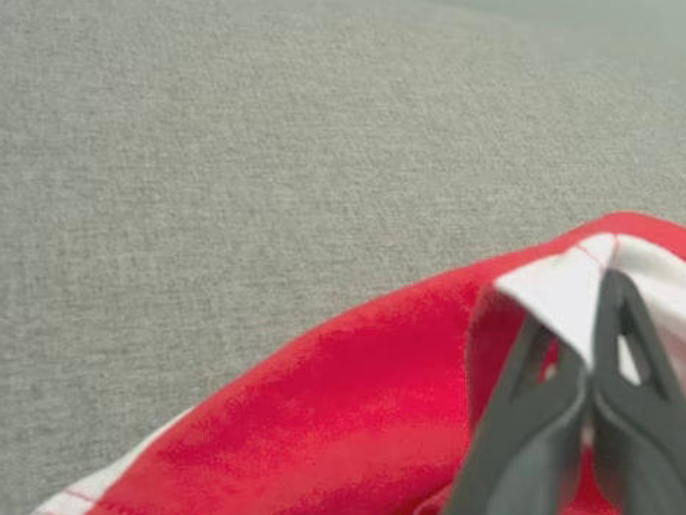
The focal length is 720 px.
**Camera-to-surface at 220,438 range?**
157 mm

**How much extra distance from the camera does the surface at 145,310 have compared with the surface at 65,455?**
26 mm

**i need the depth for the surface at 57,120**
220 mm

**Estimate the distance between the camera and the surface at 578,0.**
708 mm

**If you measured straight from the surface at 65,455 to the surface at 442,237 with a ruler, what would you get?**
117 mm

